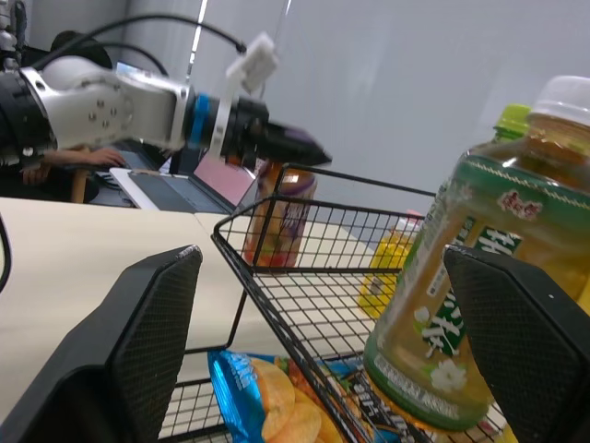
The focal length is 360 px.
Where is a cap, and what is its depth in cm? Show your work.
Position in the image: (564, 99)
Edges: (560, 118), (570, 75)
Apparent size = sqrt((570 - 560)**2 + (118 - 75)**2) = 44 px
Real size ~ 1.6 cm
Distance = focal length * real size / apparent size = 360 * 1.6 / 44 = 13.1 cm
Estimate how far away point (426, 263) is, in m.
0.161
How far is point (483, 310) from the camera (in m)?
0.083
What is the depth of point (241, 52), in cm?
33.8
